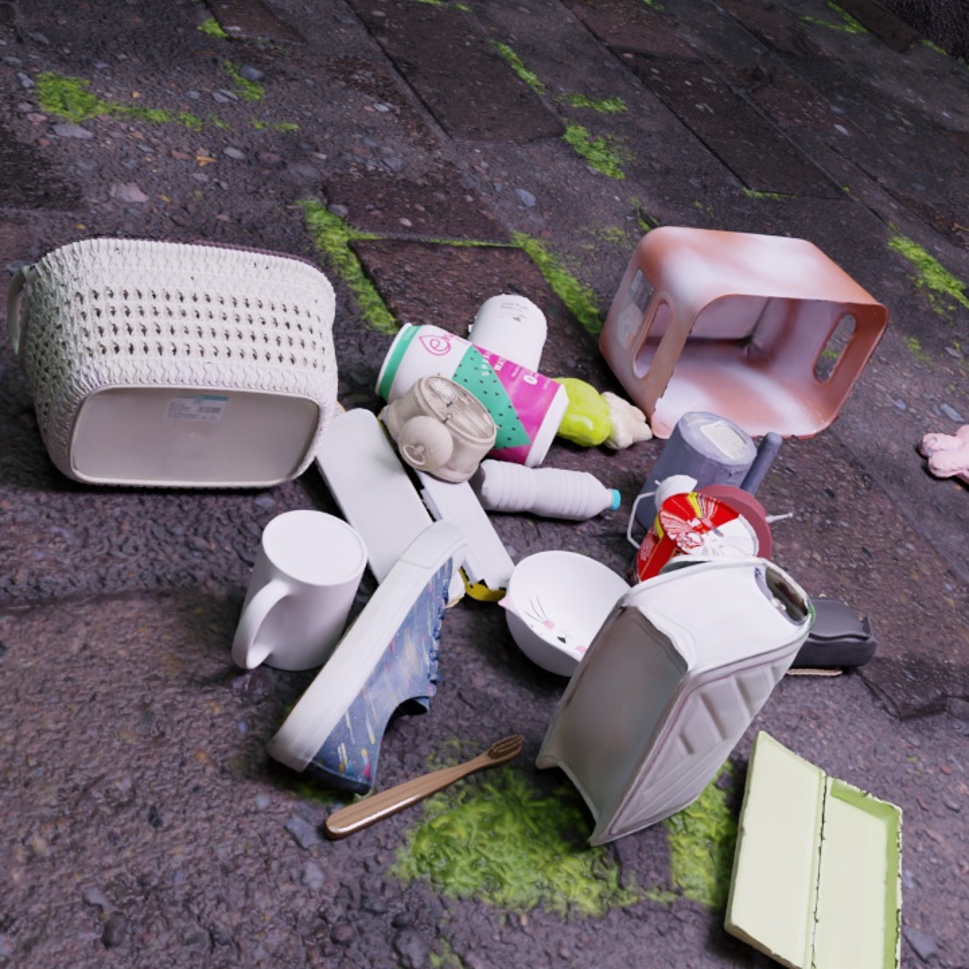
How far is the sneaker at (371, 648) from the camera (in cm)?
87.3
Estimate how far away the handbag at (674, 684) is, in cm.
85.7
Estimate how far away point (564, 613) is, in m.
0.96
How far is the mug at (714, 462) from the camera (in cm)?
116.4
